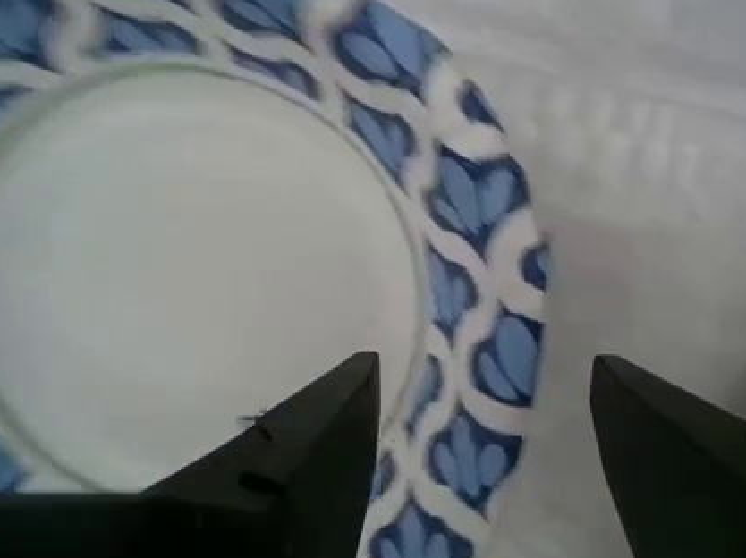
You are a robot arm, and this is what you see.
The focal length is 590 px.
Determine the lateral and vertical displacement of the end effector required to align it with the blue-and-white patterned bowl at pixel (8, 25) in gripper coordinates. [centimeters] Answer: left 9.8, then up 6.4
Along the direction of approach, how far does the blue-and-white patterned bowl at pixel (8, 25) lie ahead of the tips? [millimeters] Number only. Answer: 34
